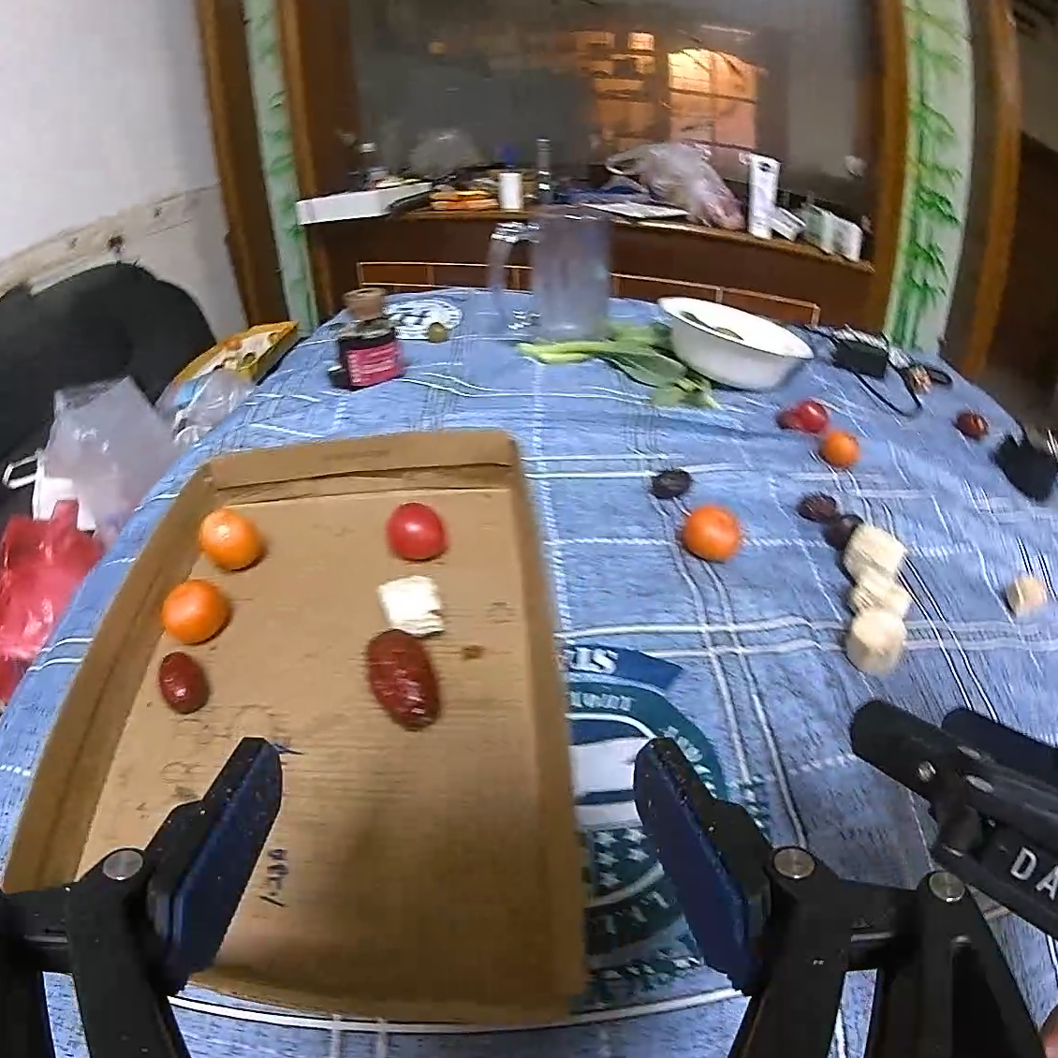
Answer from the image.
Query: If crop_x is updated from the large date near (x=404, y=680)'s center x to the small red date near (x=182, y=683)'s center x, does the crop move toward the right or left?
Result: left
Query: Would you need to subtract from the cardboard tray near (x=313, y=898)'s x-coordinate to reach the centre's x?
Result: no
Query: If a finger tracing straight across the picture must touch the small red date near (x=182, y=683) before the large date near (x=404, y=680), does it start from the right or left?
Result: left
